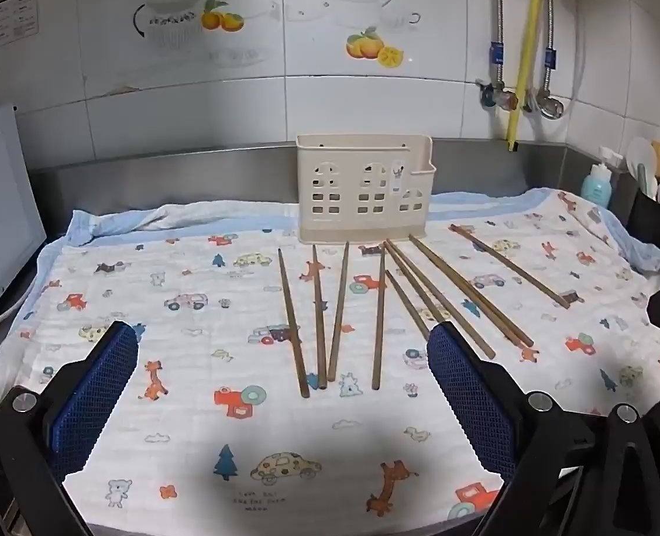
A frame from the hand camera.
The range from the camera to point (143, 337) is 0.34 metres.
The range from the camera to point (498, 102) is 0.55 metres.
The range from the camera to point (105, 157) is 0.50 metres.
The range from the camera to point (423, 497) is 0.22 metres.
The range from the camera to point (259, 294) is 0.42 metres.
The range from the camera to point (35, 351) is 0.29 metres.
